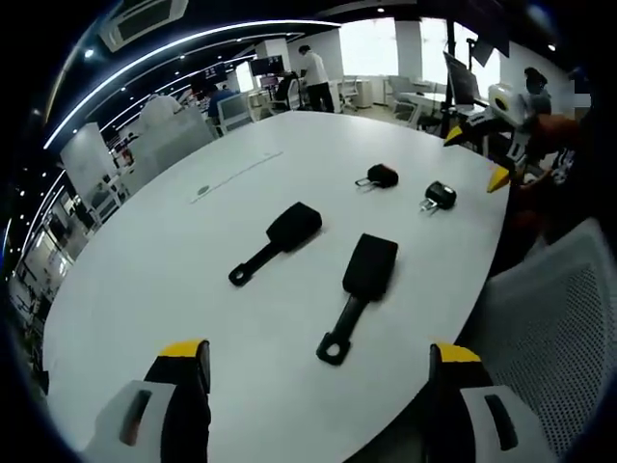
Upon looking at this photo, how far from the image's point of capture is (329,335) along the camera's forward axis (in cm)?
20.2

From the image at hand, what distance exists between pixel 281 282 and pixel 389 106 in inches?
190.19

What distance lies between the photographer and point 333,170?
0.424 meters

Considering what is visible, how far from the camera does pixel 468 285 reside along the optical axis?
0.684ft

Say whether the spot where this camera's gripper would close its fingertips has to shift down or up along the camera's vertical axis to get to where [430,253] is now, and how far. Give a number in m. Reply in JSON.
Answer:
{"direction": "up", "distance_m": 0.048}

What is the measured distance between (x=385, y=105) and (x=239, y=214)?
4813mm

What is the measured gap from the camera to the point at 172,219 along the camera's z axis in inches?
16.28

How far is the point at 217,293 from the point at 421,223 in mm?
322

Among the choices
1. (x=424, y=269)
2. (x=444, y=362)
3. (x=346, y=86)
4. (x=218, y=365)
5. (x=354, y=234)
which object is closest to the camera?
(x=444, y=362)

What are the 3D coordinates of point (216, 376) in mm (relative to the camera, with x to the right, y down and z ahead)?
(-118, 154, 181)

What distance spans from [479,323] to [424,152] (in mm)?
445

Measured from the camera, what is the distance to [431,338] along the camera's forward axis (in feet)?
0.593

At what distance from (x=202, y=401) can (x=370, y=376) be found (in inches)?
6.60

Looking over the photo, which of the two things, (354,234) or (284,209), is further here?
(284,209)

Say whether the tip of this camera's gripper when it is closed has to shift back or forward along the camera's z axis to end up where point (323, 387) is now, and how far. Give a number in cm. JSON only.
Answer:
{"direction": "forward", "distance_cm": 5.3}

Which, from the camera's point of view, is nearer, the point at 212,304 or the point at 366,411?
the point at 366,411

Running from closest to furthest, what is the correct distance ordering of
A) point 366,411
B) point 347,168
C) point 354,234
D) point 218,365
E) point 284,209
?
point 366,411
point 218,365
point 354,234
point 284,209
point 347,168

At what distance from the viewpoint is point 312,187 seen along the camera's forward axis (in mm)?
389

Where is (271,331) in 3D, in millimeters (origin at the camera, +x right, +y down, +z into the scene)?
(-53, 99, 216)

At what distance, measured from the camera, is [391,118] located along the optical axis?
2842 millimetres

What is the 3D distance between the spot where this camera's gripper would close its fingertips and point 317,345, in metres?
0.096

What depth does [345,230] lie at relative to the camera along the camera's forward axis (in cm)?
30.1

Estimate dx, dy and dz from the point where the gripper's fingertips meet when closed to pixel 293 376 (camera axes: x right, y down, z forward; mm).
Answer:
(-28, 77, 63)

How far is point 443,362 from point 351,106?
4.686 meters

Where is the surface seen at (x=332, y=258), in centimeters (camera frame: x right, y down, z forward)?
(1.9, 1.7, 27.2)

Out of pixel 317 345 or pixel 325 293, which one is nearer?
pixel 317 345

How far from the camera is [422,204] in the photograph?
0.316m
